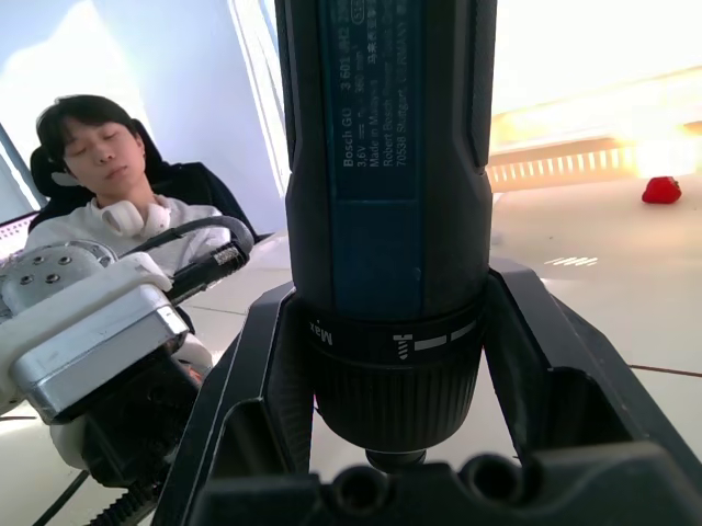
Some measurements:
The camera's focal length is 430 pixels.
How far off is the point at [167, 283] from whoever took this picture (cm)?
around 11.3 cm
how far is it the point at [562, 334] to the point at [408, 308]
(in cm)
around 2.3 cm
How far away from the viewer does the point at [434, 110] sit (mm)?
around 62 mm
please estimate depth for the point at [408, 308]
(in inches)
around 2.8 in
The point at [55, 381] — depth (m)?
around 0.104 m
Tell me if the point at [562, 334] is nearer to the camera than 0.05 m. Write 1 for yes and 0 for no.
0
